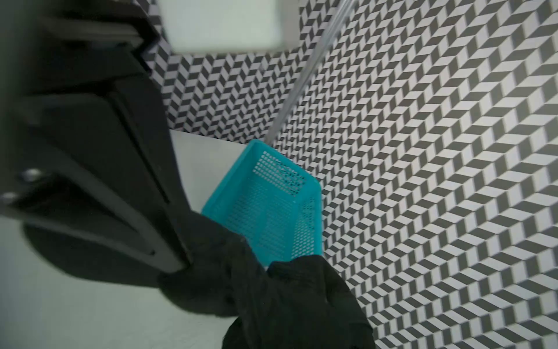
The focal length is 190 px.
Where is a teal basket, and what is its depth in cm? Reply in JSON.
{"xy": [264, 201], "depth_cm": 59.8}
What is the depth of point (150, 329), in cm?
29.8
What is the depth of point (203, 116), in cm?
63.1
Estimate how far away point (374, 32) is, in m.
0.526
